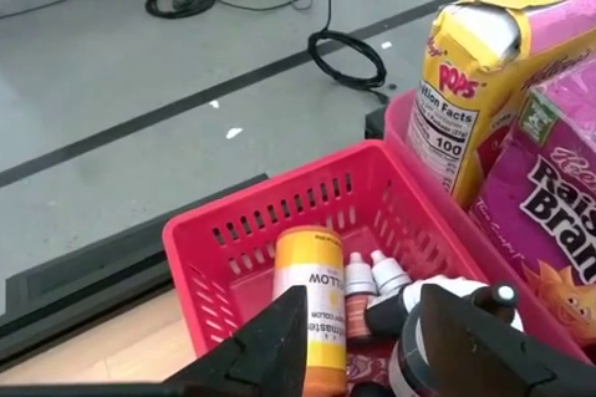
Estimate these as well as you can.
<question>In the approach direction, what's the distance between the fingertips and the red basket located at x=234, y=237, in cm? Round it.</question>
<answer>9</answer>
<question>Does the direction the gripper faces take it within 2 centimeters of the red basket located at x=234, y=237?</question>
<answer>No</answer>
